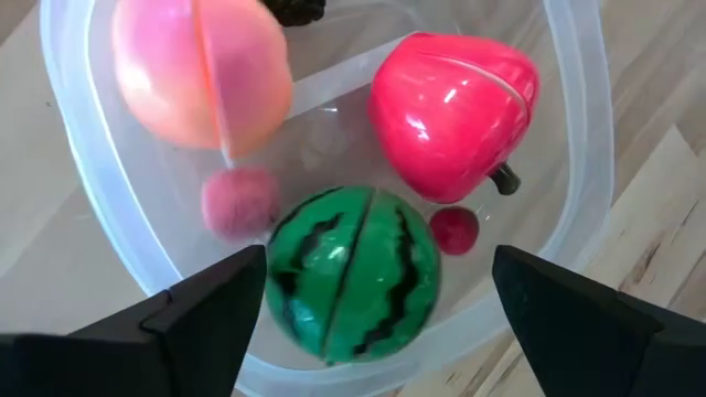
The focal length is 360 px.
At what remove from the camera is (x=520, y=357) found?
21.1 centimetres

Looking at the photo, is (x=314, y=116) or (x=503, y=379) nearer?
(x=314, y=116)

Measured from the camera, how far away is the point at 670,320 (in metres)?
0.063

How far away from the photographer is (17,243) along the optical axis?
0.427 feet

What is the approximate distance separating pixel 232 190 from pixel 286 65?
47 mm

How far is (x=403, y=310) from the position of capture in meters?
0.109

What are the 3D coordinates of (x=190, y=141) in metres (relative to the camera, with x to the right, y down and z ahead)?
(-0.049, -0.018, 0.105)

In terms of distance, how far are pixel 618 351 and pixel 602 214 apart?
179mm

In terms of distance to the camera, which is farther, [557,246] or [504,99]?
[557,246]

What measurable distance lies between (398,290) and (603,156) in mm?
170

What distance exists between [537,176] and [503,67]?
0.329ft

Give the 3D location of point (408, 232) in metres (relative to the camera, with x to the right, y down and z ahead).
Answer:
(0.017, 0.009, 0.112)

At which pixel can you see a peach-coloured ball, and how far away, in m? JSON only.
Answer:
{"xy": [199, 66], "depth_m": 0.094}

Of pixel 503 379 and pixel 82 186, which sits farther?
pixel 503 379

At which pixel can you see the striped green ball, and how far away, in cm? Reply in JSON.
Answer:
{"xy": [353, 275], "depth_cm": 10.3}

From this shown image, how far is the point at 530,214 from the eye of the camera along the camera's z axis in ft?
0.641

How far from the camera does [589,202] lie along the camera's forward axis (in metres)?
0.207

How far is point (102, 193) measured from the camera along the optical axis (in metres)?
0.135

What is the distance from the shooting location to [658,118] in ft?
0.690
